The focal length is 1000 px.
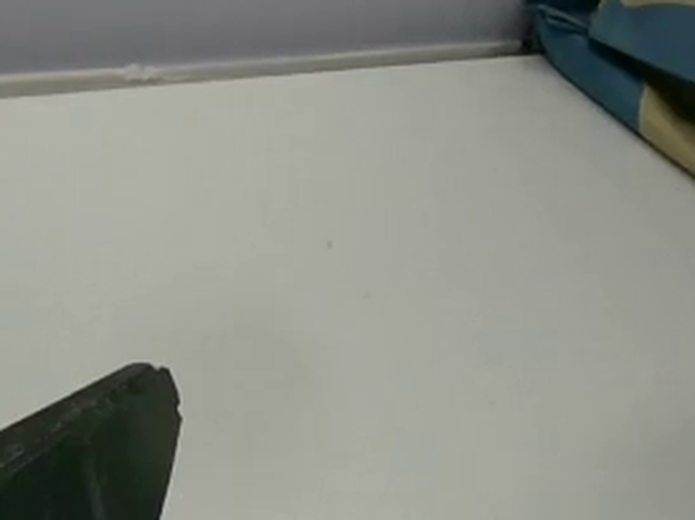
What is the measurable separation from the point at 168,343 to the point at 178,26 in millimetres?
304

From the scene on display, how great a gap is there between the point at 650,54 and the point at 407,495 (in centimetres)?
52.3

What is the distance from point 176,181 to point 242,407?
0.637 feet

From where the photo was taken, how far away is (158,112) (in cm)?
73.0

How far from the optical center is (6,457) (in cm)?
10.6

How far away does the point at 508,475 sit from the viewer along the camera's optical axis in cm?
54.9

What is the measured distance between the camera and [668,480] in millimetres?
571

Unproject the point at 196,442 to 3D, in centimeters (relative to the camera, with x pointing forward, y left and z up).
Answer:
(52.1, 7.5, -9.3)

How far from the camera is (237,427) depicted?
0.53 meters

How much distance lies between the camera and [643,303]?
693 mm

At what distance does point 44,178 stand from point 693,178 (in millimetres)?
527

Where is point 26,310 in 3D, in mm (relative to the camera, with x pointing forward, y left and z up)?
(566, 172, -28)

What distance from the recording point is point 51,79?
733 millimetres

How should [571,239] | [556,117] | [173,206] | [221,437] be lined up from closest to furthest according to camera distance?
[221,437], [173,206], [571,239], [556,117]

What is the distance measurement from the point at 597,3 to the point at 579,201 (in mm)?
279

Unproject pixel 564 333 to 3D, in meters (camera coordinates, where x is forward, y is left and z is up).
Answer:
(0.650, -0.145, -0.049)

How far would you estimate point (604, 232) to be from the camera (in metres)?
0.75

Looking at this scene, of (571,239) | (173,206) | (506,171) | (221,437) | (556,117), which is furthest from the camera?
(556,117)

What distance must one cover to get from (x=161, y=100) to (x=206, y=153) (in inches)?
2.59

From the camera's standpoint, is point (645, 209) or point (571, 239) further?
point (645, 209)

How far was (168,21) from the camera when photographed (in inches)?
30.04
